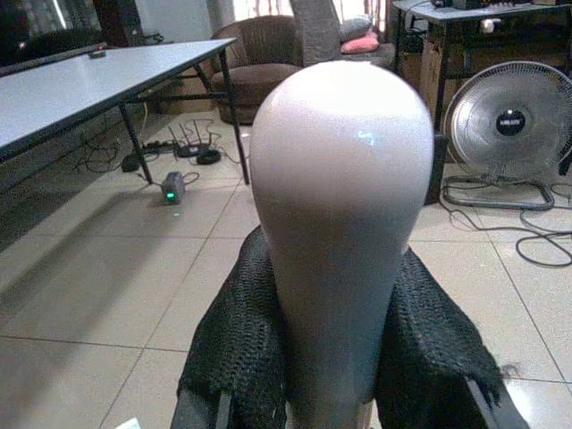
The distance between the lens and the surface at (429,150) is 0.06 m.
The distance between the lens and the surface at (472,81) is 1.27 m.
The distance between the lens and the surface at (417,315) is 0.06 m.
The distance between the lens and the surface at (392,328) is 0.06 m.
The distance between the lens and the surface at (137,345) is 0.99 m.
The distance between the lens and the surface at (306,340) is 0.06 m.
